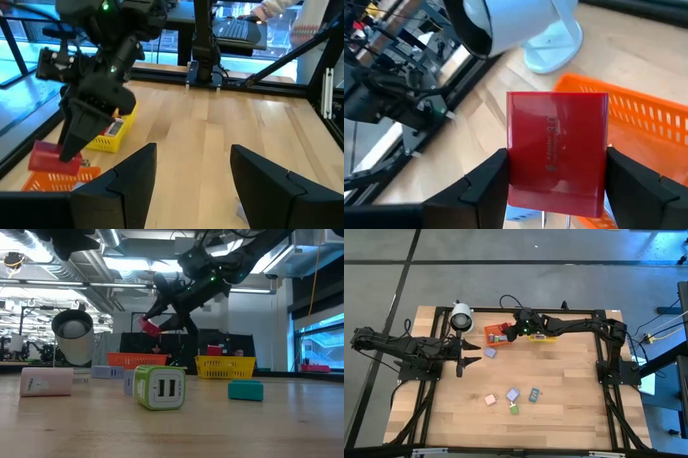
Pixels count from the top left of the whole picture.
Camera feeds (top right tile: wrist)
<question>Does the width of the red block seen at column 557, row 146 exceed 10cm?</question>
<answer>no</answer>
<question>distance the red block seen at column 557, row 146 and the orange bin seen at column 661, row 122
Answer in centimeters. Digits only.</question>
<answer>13.8</answer>
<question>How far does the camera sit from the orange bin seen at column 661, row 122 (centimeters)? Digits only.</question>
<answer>19.1</answer>
